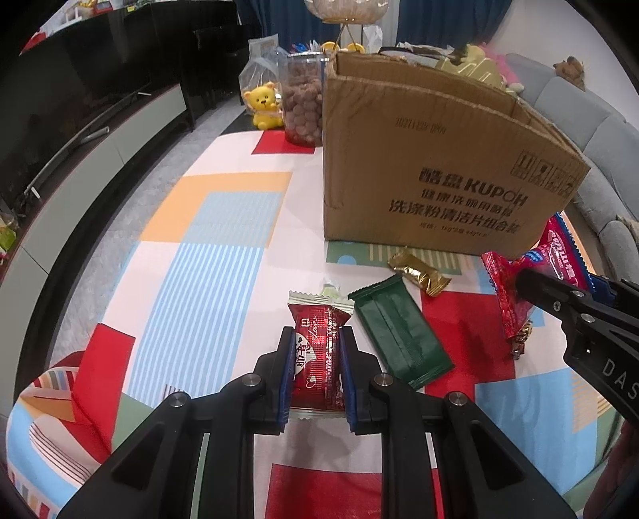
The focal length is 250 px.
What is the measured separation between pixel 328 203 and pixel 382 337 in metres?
0.112

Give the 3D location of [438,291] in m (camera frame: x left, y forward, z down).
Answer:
(-0.104, 0.193, 0.017)

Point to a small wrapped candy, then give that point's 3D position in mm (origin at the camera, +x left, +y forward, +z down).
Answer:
(521, 339), at (-183, 156, 61)

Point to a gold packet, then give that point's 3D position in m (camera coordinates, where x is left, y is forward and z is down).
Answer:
(419, 274), at (-0.090, 0.202, 0.002)

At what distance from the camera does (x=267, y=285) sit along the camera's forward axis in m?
0.210

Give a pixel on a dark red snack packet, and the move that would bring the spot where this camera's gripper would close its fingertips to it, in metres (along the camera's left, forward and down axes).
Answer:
(318, 351), offset (-0.001, -0.024, 0.002)

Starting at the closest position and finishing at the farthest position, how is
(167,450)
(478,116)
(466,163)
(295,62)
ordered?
1. (167,450)
2. (478,116)
3. (466,163)
4. (295,62)

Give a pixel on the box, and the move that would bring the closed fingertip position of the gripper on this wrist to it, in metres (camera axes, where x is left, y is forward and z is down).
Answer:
(439, 172), offset (-0.086, 0.016, -0.104)

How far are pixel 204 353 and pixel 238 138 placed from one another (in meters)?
0.359

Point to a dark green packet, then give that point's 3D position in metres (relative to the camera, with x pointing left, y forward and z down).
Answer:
[399, 331], at (-0.062, 0.174, 0.045)

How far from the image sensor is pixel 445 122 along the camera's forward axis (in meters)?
0.113

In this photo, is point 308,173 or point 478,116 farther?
point 308,173

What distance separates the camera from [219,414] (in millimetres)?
59

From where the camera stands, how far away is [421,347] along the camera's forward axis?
0.166 m

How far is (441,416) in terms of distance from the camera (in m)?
0.063

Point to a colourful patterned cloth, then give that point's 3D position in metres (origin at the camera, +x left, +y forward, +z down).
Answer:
(200, 248), at (0.122, 0.235, -0.024)

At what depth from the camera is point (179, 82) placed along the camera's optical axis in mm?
1030

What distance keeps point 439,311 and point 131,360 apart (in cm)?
28.2

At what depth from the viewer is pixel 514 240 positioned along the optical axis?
18.7cm

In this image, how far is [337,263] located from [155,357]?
7.32 inches

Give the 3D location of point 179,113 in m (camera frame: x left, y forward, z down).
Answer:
(0.878, 1.154, -1.010)

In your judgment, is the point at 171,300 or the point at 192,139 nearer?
the point at 171,300

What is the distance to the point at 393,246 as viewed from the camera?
9.03 inches
